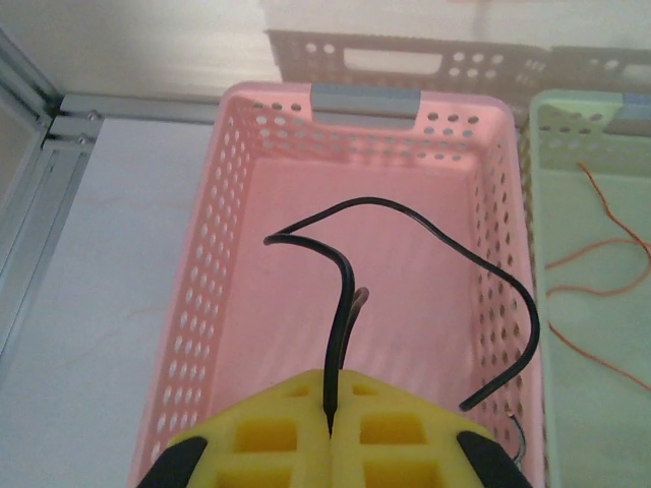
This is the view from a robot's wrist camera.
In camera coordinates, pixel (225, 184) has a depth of 296mm.
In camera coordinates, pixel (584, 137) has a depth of 300mm.
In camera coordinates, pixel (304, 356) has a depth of 299mm.
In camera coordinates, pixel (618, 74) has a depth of 319mm.
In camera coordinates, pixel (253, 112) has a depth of 305mm.
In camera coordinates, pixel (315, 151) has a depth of 346mm.
